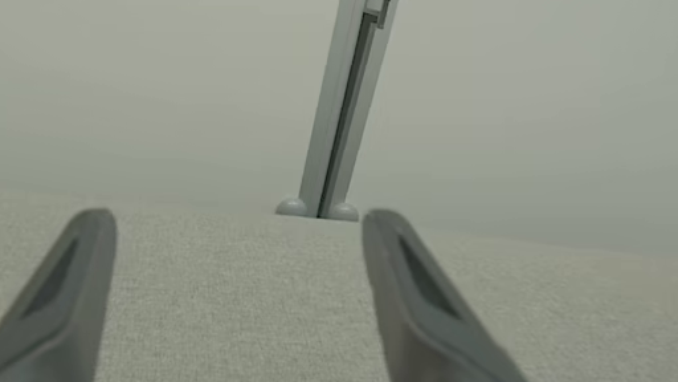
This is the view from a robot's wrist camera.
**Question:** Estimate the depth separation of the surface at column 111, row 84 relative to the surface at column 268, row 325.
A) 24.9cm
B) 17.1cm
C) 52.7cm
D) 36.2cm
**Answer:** D) 36.2cm

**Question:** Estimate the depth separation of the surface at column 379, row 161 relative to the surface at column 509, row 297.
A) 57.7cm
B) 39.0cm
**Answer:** B) 39.0cm

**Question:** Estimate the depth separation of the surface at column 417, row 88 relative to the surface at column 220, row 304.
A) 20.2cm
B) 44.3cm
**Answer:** B) 44.3cm

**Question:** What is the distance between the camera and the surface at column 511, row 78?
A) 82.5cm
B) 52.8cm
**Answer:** A) 82.5cm

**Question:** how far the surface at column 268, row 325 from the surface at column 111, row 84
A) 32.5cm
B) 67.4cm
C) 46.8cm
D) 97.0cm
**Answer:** C) 46.8cm

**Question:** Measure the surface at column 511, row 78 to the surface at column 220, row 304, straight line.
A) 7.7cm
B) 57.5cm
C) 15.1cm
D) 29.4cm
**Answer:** B) 57.5cm

